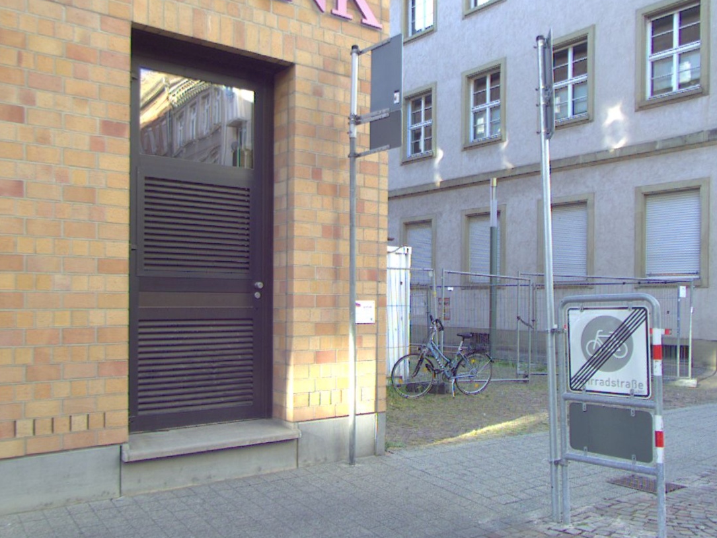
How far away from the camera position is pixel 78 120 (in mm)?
4732

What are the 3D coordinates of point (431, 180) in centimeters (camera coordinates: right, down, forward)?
(235, -278, 2170)

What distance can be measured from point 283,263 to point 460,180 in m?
15.5

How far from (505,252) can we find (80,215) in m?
16.2

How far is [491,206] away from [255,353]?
12.1m

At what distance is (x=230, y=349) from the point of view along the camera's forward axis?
5.88 meters

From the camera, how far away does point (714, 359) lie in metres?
15.1

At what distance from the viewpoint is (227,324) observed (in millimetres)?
5865

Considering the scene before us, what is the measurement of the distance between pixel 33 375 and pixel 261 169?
106 inches

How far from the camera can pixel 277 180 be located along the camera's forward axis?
598 cm

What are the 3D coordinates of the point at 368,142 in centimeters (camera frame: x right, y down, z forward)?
(8, -111, 602)

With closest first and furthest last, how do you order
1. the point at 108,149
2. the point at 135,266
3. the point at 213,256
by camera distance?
the point at 108,149, the point at 135,266, the point at 213,256

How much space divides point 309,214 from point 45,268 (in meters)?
2.35

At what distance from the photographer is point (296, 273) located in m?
5.90

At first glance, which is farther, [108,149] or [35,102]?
[108,149]

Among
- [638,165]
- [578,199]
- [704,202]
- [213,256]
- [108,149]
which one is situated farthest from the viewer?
[578,199]

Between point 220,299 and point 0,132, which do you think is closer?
point 0,132

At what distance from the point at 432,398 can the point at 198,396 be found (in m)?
4.89

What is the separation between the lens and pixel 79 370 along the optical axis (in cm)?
467

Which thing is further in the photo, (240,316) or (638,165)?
(638,165)

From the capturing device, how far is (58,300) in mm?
4611

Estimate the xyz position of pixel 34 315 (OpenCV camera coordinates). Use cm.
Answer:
(-233, 32, 451)

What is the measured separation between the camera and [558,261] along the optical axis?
1835 cm
